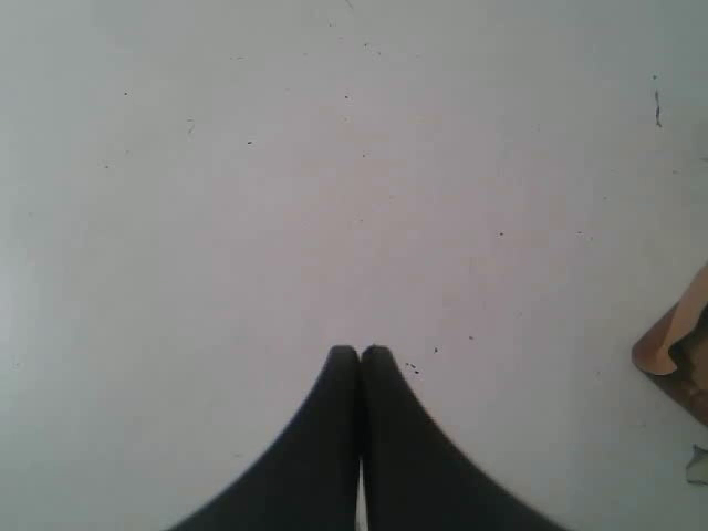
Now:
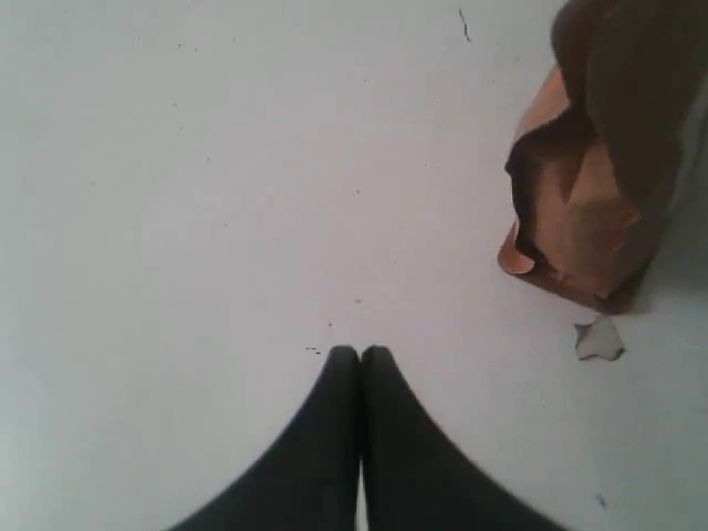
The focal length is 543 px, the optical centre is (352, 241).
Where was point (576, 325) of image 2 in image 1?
[695, 447]
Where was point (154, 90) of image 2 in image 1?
[329, 70]
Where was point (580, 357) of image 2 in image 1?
[688, 479]
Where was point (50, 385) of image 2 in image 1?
[157, 306]
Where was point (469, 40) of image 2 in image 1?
[659, 125]
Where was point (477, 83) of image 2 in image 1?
[656, 169]
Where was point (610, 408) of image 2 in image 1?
out of view
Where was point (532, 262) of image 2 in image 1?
[674, 368]
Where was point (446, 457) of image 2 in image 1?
on the gripper
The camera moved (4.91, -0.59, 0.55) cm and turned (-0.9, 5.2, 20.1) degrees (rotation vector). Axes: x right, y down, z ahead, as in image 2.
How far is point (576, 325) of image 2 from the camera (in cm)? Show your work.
Same point in image 1: (695, 447)
Lens distortion: small
Corrected for the turn = (695, 447) rotated by (0.9, -5.2, -20.1) degrees = (674, 312)
Parallax in x = 674 - 576 = 98 px
Pixels from centre = 674 - 352 = 322 px
Depth = (focal length * move right - pixels from centre * move ahead) / parallax = (543 * 4.91 - 322 * 0.55) / 98 = (2666.13 - 177.1) / 98 = 2489.03 / 98 = 25.4 cm
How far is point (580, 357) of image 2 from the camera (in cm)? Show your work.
Same point in image 1: (688, 479)
Lens distortion: small
Corrected for the turn = (688, 479) rotated by (0.9, -5.2, -20.1) degrees = (678, 343)
Parallax in x = 678 - 580 = 98 px
Pixels from centre = 678 - 352 = 326 px
Depth = (focal length * move right - pixels from centre * move ahead) / parallax = (543 * 4.91 - 326 * 0.55) / 98 = (2666.13 - 179.3) / 98 = 2486.83 / 98 = 25.4 cm
